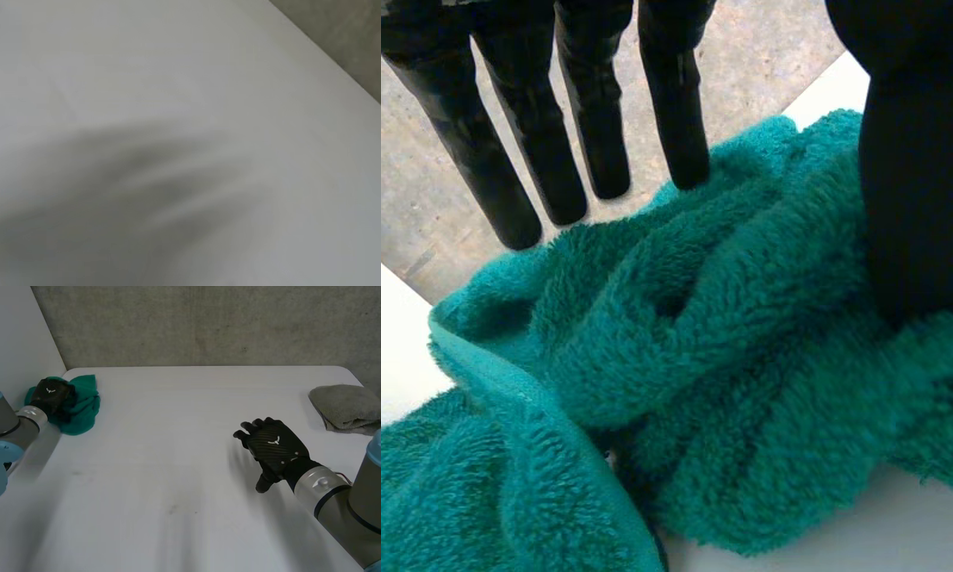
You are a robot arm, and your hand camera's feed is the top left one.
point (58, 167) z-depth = 0.220 m
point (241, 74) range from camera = 0.428 m
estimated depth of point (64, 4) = 0.331 m
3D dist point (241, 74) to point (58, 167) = 0.250 m
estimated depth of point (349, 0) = 0.675 m
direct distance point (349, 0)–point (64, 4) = 0.500 m
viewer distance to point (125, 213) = 0.225 m
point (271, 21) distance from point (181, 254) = 0.502 m
